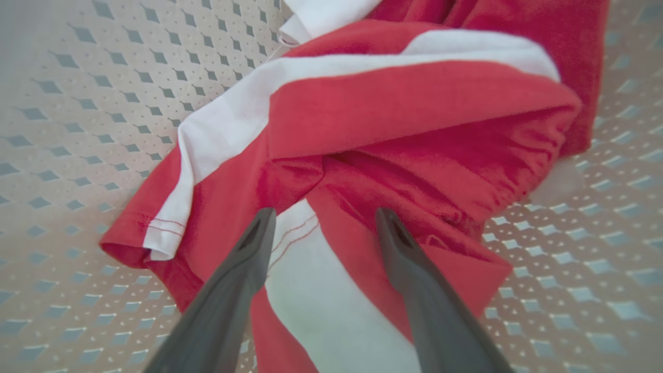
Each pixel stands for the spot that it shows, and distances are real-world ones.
Distance (point (177, 163), point (263, 33)):
10.5 cm.
d(point (177, 61), point (167, 119)):
3.8 cm.
range delta point (177, 163) minus point (291, 29):
2.4 cm.
est. distance point (291, 29) to point (214, 92):
7.0 cm.
closest to lens, point (177, 61) or point (214, 92):
Point (177, 61).
